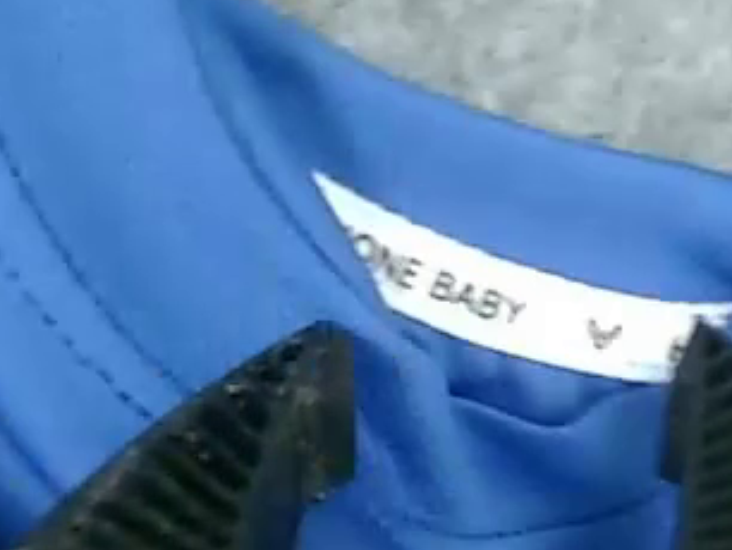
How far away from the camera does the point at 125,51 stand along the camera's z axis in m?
0.12

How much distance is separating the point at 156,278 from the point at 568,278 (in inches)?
1.98

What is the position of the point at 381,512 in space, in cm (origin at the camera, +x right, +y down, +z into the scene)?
(0.2, 3.1, 14.2)

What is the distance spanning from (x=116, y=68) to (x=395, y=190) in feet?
0.12

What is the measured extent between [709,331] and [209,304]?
0.194 ft

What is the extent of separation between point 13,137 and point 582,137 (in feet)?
0.23

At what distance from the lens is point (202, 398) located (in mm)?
116

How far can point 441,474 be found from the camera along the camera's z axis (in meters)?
0.14

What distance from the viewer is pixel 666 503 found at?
5.52 inches

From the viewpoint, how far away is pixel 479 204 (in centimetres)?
13.3

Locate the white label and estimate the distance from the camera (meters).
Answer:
(525, 297), 0.135 meters

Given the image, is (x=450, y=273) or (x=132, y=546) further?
(x=450, y=273)

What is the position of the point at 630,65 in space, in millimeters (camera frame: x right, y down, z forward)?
(34, -27, 137)

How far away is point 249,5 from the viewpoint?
126 millimetres

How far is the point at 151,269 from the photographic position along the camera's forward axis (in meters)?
0.13

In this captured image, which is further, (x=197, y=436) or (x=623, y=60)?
(x=623, y=60)

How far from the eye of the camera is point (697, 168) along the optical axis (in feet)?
0.44
